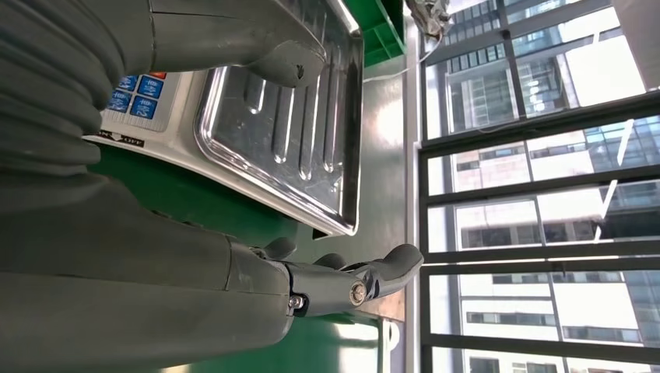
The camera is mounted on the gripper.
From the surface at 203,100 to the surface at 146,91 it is 4.2 centimetres.
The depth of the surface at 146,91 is 25.1 centimetres.
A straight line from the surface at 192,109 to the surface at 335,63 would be 25.0 centimetres long.
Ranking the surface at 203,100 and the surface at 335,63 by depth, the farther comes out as the surface at 335,63.
